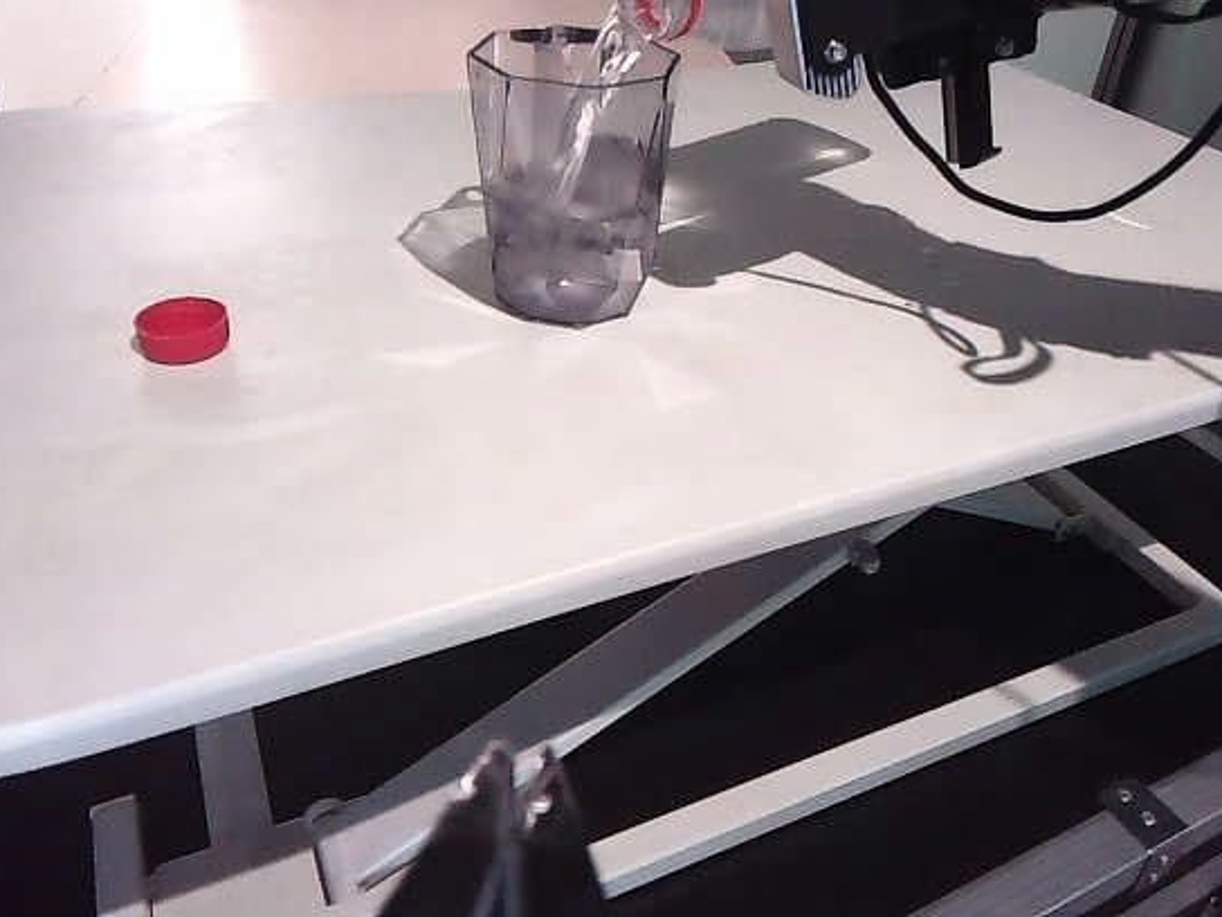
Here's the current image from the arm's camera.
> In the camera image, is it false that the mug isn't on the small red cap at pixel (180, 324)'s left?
no
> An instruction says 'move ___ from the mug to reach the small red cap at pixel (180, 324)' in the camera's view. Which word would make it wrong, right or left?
right
